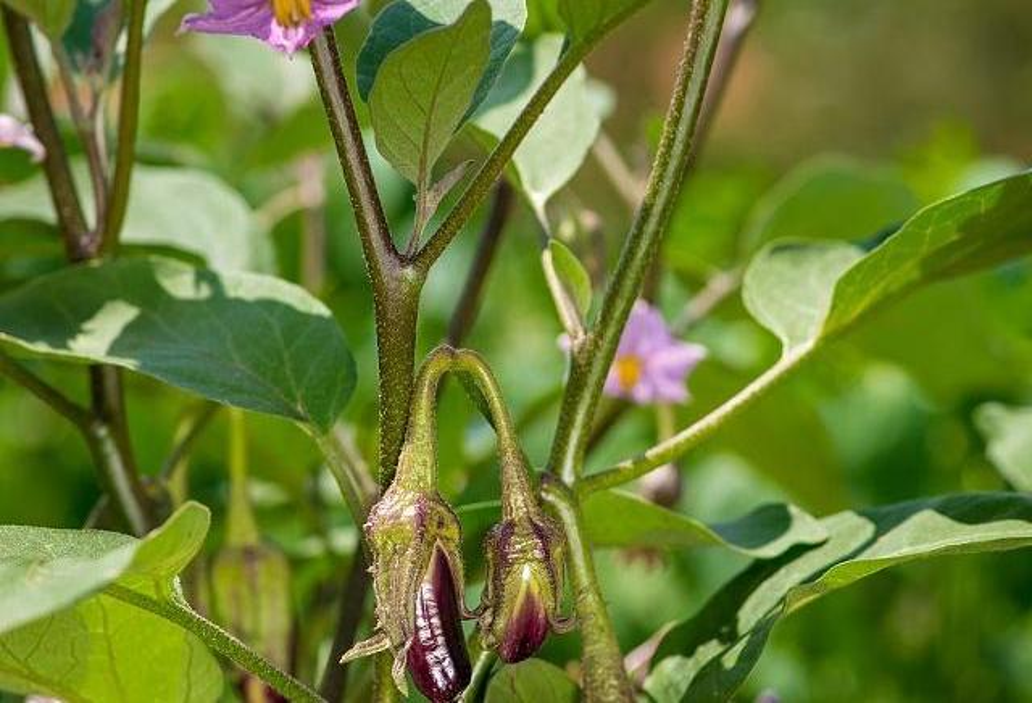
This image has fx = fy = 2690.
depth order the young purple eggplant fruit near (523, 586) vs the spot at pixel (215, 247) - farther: the spot at pixel (215, 247)
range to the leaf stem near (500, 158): 73.3 cm
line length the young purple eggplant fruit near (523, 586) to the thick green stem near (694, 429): 9.6 cm
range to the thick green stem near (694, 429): 77.3 cm
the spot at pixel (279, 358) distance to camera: 81.6 cm
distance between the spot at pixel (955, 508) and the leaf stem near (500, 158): 18.2 cm
